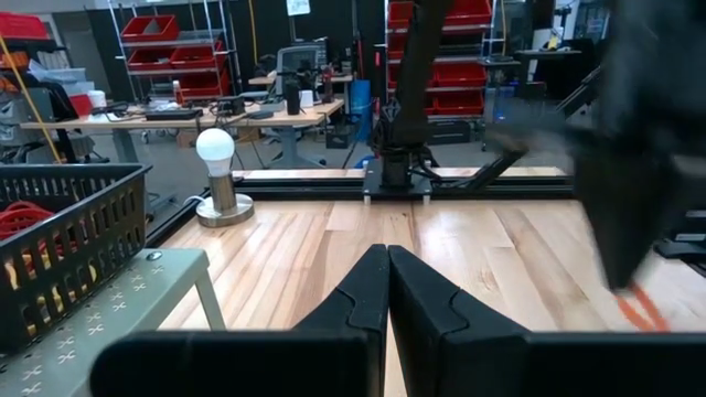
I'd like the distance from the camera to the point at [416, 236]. 0.539 m.
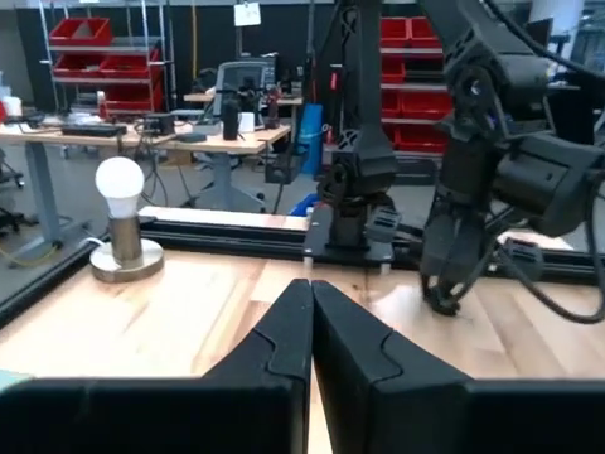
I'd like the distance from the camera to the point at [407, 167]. 3.617 m.
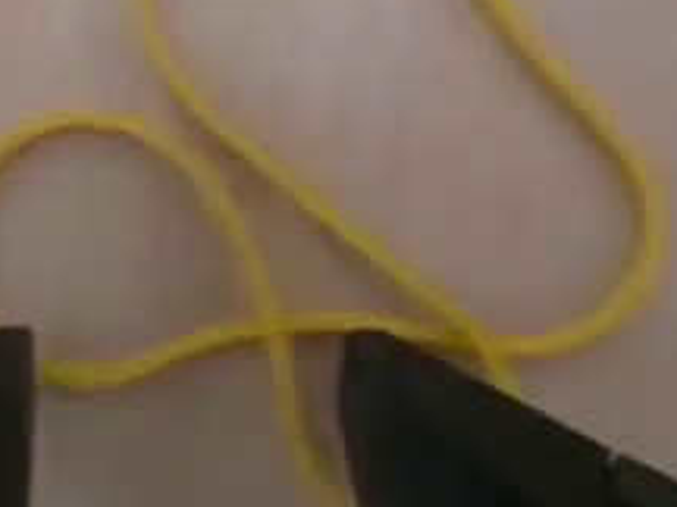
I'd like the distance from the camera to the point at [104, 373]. 0.111 m.
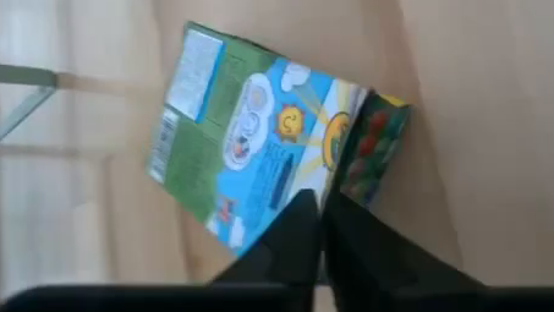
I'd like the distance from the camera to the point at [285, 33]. 0.166 m.
